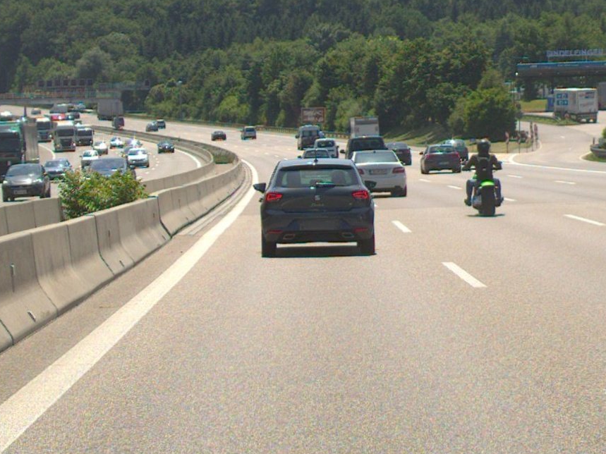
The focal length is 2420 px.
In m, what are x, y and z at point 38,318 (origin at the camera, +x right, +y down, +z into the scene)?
(-2.30, 0.80, 21.13)

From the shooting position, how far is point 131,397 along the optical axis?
1638 cm

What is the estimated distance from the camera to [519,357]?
19.3 m

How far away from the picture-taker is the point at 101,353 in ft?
66.6

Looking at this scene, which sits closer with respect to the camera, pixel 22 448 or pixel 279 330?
pixel 22 448

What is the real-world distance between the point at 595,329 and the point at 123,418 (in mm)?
7957

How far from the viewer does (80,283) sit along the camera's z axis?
978 inches

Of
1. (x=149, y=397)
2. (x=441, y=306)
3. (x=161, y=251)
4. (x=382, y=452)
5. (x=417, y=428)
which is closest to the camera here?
(x=382, y=452)

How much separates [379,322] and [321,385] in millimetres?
6590

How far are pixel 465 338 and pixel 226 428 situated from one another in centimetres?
698

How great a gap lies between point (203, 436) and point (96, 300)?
445 inches

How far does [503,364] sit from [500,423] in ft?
13.7

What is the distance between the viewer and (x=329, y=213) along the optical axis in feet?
112

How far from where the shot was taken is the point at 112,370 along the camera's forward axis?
1863 centimetres

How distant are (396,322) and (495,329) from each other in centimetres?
162

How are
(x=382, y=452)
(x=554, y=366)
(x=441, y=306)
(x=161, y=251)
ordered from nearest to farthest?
1. (x=382, y=452)
2. (x=554, y=366)
3. (x=441, y=306)
4. (x=161, y=251)

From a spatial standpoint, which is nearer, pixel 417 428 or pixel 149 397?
pixel 417 428

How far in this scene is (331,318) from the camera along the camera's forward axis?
2436 centimetres

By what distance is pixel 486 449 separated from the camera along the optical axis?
13.2 metres

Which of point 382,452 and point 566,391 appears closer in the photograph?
point 382,452

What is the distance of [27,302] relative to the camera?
20.4 m

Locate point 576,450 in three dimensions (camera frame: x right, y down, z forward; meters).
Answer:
(1.50, 1.22, 13.28)

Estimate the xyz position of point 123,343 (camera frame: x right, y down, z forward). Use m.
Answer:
(-1.60, 1.03, 21.50)
